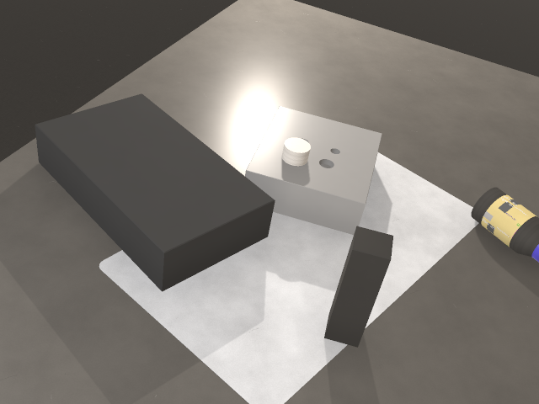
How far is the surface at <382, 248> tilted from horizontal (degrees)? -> 0
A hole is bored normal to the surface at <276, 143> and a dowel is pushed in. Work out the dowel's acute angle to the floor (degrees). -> 90
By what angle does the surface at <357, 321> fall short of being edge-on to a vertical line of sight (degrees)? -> 0
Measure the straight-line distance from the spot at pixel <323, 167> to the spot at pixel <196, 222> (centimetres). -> 18.1
